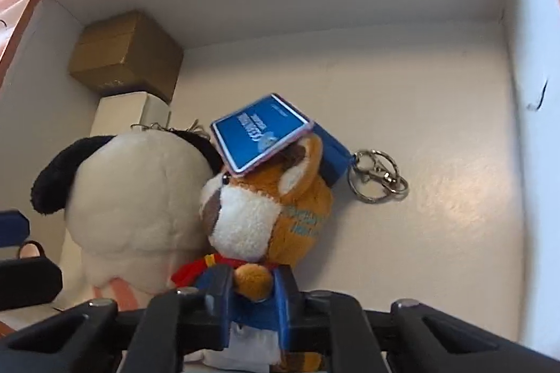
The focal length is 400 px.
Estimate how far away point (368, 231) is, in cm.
19.7
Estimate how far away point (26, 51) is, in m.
0.23
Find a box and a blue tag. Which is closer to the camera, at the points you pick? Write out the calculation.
Box: at (124, 52), depth ~ 23.9 cm
Blue tag: at (260, 129), depth ~ 17.4 cm
Comparison: 17.4 < 23.9
Answer: blue tag
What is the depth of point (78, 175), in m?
0.18
